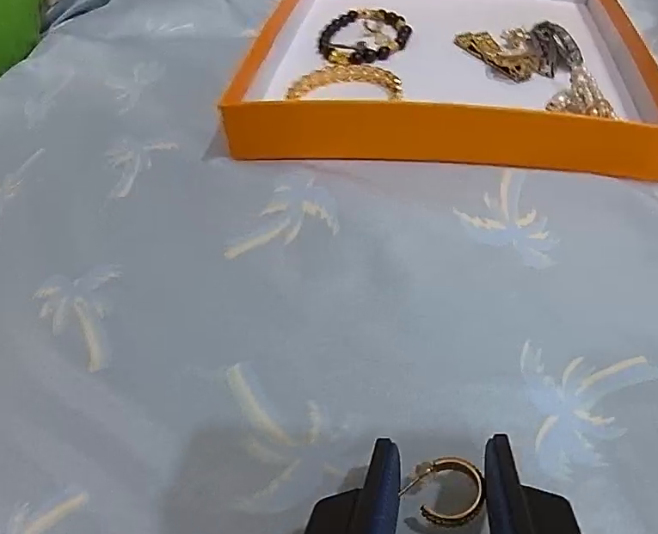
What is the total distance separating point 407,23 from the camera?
30.2cm

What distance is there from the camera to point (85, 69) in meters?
0.33

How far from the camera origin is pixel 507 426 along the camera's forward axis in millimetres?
134

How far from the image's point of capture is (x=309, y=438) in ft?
0.46

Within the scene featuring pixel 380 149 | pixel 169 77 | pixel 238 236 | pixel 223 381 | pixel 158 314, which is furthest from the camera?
pixel 169 77

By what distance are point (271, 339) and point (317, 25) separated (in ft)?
0.78

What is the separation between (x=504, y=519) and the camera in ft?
0.27

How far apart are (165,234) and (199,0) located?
10.38 inches

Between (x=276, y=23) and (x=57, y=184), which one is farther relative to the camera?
(x=276, y=23)

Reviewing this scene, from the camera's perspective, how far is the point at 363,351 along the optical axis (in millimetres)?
157

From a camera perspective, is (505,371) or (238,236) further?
(238,236)

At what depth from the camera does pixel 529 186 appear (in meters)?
0.20

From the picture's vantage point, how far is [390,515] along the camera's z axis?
0.10 meters

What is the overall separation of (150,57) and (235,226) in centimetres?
19.6

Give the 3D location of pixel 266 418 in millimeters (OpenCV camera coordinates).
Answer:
(-19, 42, 144)

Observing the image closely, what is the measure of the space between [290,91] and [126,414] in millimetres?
175

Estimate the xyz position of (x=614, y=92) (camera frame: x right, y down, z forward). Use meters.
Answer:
(0.152, -0.101, 0.251)
